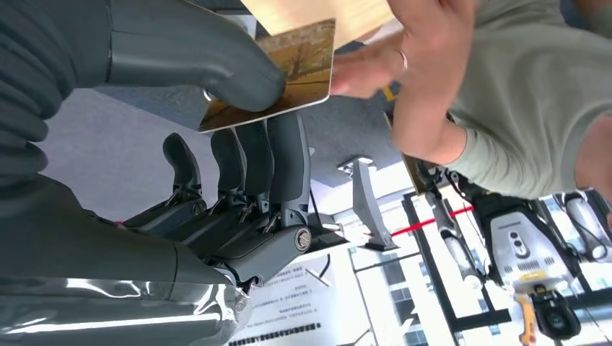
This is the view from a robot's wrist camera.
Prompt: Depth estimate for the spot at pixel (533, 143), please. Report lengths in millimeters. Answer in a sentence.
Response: By my estimate, the spot at pixel (533, 143) is 444 mm from the camera.

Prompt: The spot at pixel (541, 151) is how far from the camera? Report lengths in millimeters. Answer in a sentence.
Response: The spot at pixel (541, 151) has a depth from the camera of 443 mm.

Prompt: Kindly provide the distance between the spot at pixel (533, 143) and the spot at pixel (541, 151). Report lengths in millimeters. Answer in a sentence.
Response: The spot at pixel (533, 143) and the spot at pixel (541, 151) sit about 14 mm from each other.

